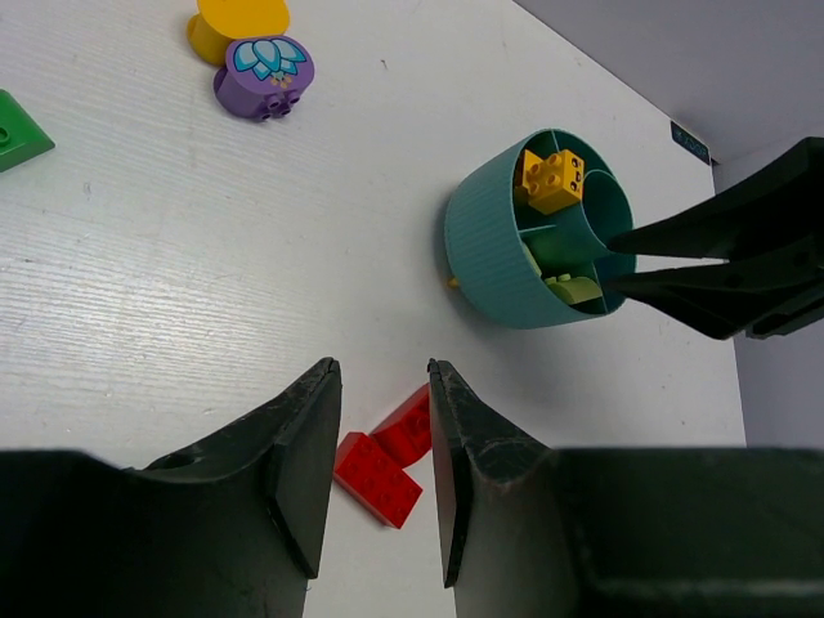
**Of the left or right border of the picture, which does the yellow block near (222, 22) sit nearer to?**
Left.

**If someone said the camera shows the yellow block near (222, 22) on the gripper's right, would you agree or disagree?**
Disagree.

**Would a rule saying the gripper must be to the right of the purple two-by-four brick near (264, 77), in the camera's view, be satisfied?**
Yes.

